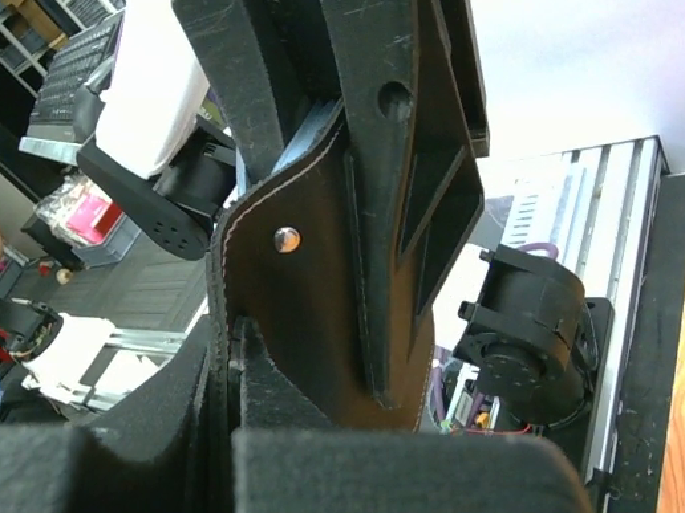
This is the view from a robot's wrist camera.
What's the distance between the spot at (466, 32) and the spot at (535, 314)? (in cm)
Just about 26.7 cm.

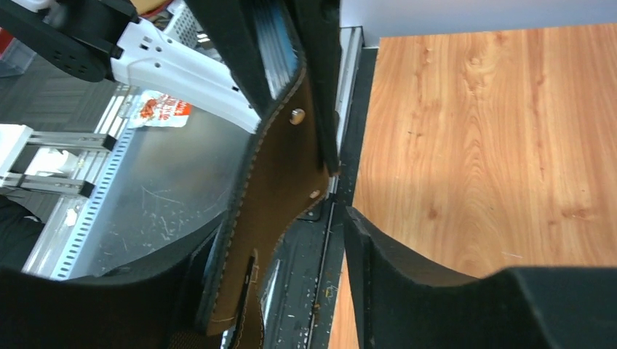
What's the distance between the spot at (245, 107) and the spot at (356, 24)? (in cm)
Just about 37.6 cm.

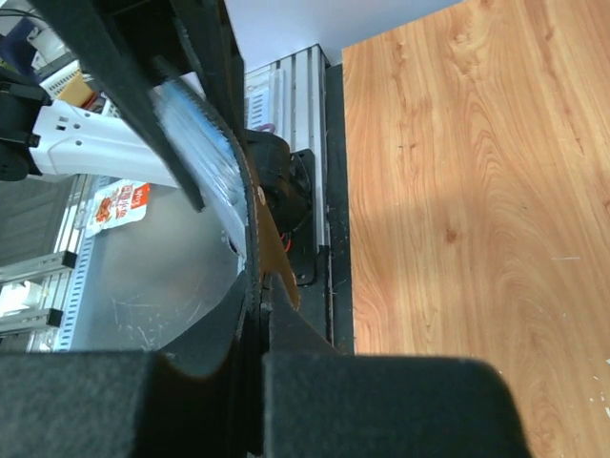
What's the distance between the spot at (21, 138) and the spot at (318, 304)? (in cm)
Just about 35.4 cm.

